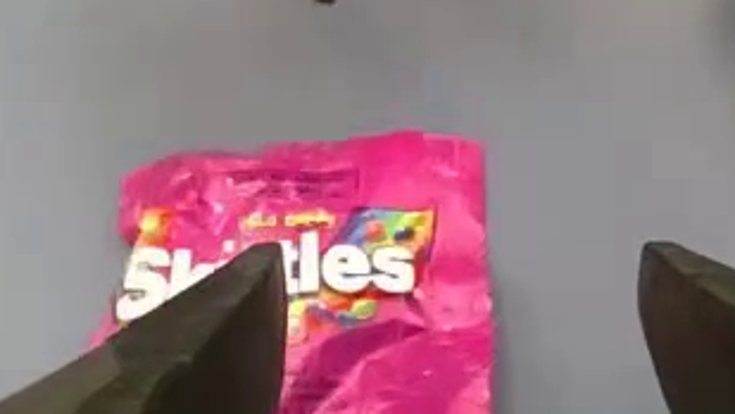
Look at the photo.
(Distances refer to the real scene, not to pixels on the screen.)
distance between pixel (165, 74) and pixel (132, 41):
20 millimeters
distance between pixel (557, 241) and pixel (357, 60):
75 millimeters
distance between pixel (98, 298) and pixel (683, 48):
148 millimeters
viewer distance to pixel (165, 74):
206 millimeters
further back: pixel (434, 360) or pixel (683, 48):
pixel (683, 48)
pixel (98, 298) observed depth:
163 millimeters
